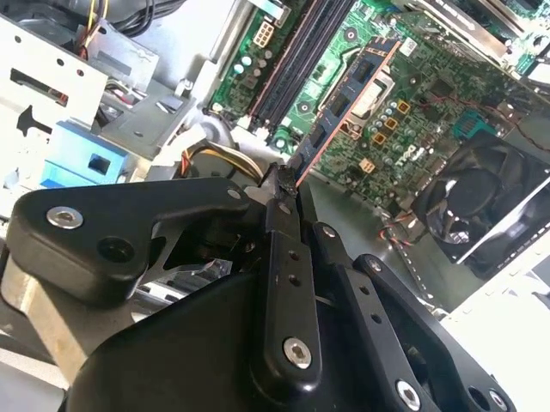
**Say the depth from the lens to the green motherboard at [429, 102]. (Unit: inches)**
13.2 in.

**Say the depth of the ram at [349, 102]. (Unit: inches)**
5.7 in.

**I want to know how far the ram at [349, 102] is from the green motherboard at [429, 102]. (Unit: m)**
0.232 m.

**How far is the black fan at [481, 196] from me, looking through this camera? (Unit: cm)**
26.4 cm.

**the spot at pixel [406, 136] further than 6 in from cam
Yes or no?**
Yes.

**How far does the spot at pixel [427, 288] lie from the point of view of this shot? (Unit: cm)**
29.3 cm.

